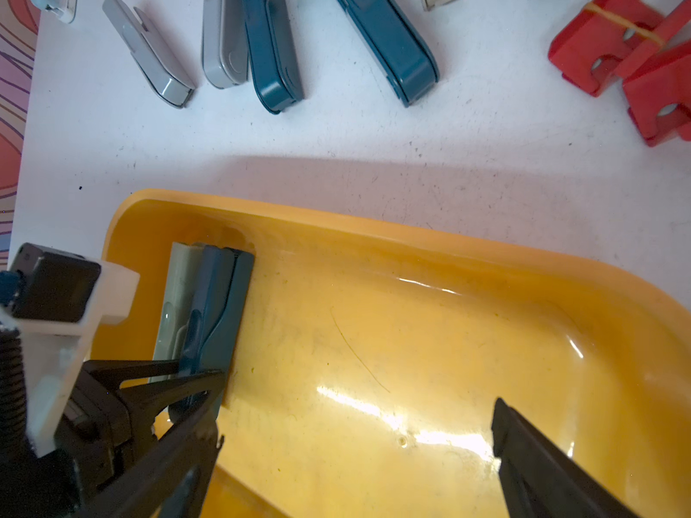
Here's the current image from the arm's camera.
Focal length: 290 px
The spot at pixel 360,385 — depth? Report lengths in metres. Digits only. 0.212
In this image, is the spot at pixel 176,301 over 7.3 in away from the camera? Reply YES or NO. YES
